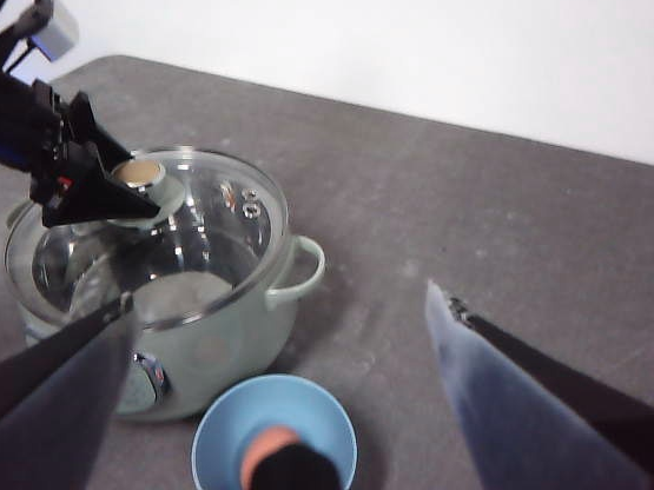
**Question:** What lateral correction lines the TCP up with the blue plate at pixel x=224, y=443?
(A) left 5 centimetres (B) right 5 centimetres
**Answer:** A

**Question:** Which direction along the image's vertical axis must the gripper shift to point at the orange-brown egg at pixel x=266, y=443?
(A) up (B) down
**Answer:** B

**Question:** The orange-brown egg at pixel x=266, y=443: how far in front of the fingers, along the direction the hand points?
(A) 20 centimetres (B) 10 centimetres
**Answer:** A

**Question:** The orange-brown egg at pixel x=266, y=443 on the left side of the tool?
(A) Yes (B) No
**Answer:** A

**Question:** by how far is the blue plate at pixel x=224, y=443 above or below the gripper axis in the wrist cam image
(A) down 25 centimetres (B) up 25 centimetres
**Answer:** A

**Question:** After a 10 centimetres push forward along its pointing axis, is the end effector still shy of the blue plate at pixel x=224, y=443?
(A) No (B) Yes
**Answer:** B

